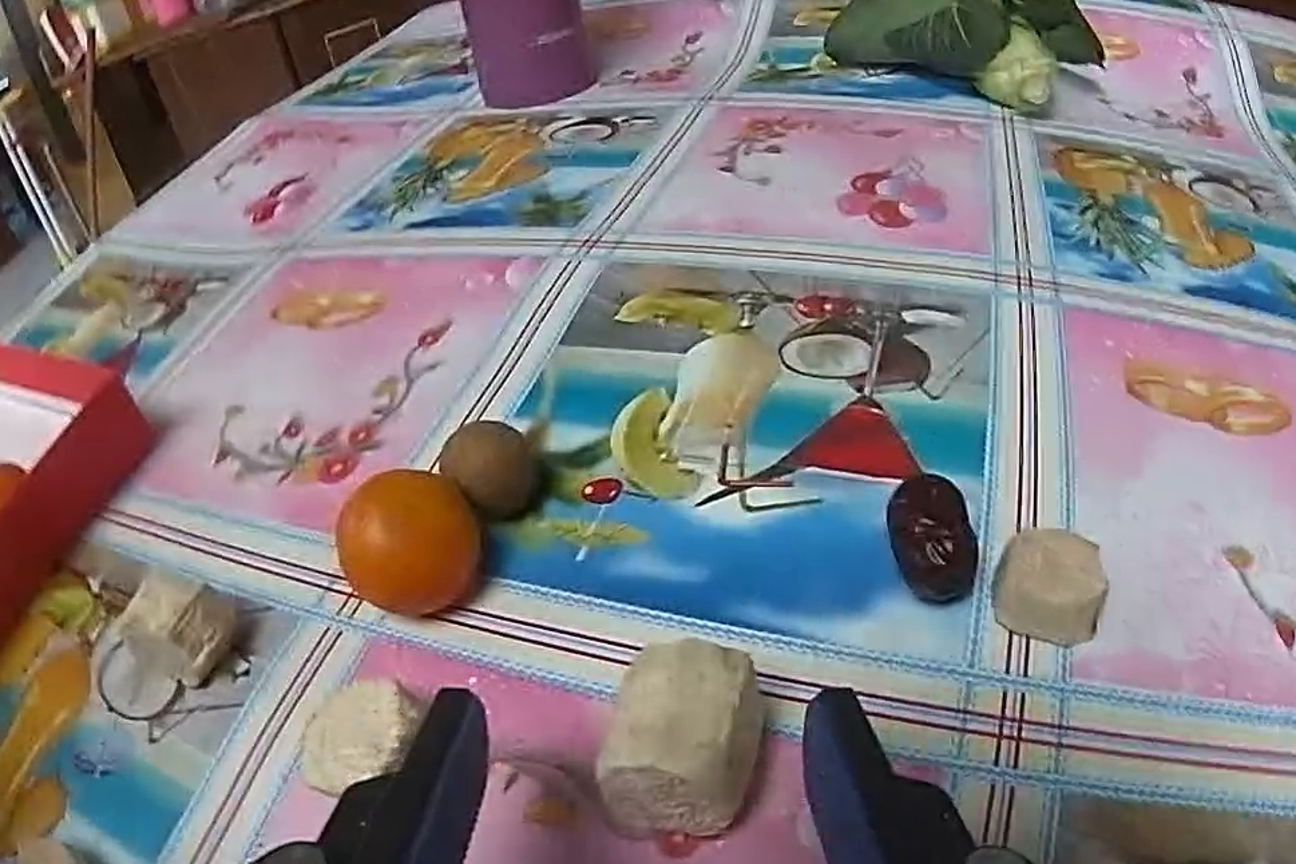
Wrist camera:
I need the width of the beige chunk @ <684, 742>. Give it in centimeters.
2.5
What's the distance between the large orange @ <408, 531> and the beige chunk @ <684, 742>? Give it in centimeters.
7.5
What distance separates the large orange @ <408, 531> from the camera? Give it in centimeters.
16.6
